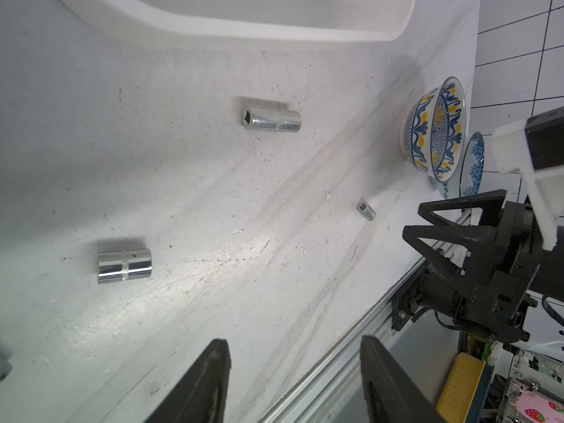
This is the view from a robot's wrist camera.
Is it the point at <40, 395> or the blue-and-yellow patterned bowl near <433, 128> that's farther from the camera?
The blue-and-yellow patterned bowl near <433, 128>, by depth.
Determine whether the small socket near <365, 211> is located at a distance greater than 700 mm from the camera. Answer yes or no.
no
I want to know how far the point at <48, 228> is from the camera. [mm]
About 125 mm from the camera.
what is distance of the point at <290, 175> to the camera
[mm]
Maybe 223 mm.
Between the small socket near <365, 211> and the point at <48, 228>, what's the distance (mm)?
Roughly 289 mm.
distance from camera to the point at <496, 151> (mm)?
I'd estimate 182 mm.
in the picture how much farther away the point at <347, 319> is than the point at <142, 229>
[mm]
My estimate is 182 mm.
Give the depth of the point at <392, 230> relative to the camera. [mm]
374 mm from the camera.
